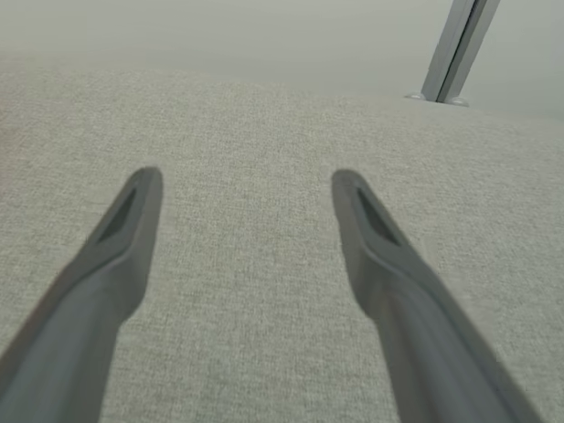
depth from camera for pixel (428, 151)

13.1 inches.

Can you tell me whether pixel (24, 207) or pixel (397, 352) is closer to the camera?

Pixel (397, 352).

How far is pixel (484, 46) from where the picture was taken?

26.1 inches.

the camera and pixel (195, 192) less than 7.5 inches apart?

Nope.

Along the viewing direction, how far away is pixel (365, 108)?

15.4 inches.

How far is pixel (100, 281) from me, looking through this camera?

3.0 inches.

